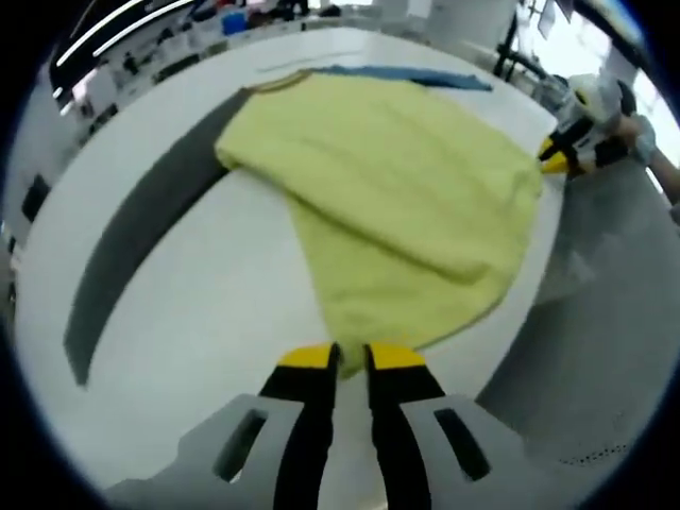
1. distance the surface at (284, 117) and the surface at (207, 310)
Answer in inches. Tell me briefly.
Straight line: 8.7 inches.
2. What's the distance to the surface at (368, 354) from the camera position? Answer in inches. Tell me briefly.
Around 4.2 inches.
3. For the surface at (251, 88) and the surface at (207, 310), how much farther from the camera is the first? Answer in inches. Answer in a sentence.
My estimate is 6.0 inches.
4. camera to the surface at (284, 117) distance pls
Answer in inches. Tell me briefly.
8.9 inches, roughly.
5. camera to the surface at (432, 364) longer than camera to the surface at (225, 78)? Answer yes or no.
No.
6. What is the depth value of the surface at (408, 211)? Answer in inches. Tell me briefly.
Roughly 6.5 inches.
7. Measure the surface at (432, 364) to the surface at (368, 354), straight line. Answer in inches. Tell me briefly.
Straight line: 1.8 inches.
